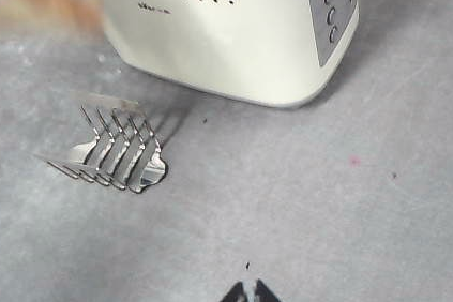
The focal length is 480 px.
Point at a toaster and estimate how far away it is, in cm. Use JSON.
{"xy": [254, 23], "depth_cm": 36.8}
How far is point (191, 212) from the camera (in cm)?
45.1
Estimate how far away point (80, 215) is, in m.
0.48
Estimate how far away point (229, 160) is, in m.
0.47
